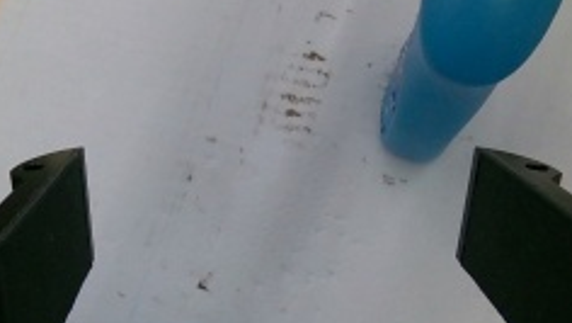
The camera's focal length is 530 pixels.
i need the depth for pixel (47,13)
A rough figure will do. ~41 centimeters.
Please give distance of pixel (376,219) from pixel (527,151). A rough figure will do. ~11 centimeters.
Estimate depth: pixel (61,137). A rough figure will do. ~39 centimeters.
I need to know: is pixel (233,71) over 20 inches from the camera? No.
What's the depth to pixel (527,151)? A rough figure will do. ~36 centimeters.
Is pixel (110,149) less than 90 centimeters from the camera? Yes.
